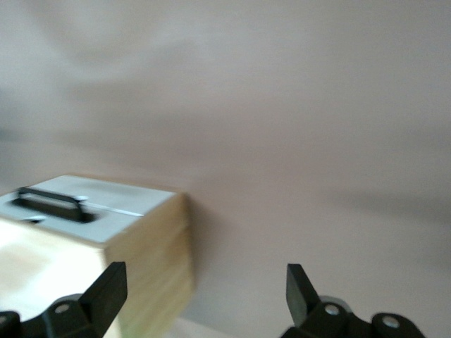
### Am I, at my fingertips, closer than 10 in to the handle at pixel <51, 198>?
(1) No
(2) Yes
1

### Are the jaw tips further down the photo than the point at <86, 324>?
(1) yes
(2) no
2

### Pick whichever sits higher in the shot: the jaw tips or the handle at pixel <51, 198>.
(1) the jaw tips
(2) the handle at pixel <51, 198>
2

